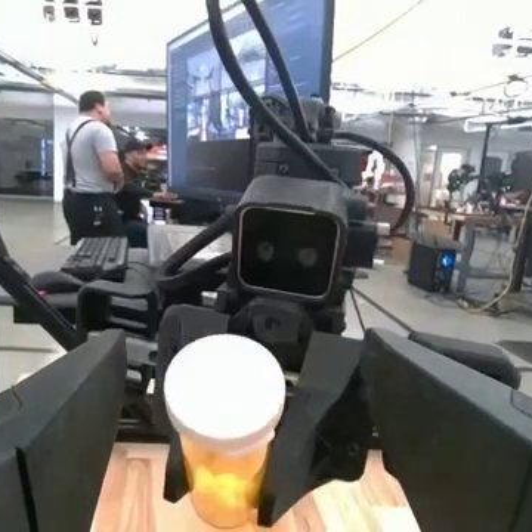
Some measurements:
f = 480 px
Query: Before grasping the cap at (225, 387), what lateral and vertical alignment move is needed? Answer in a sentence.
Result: Move the gripper 5 mm to the left and 5 mm down.
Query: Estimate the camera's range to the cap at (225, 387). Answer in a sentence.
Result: The camera is 104 mm from the cap at (225, 387).
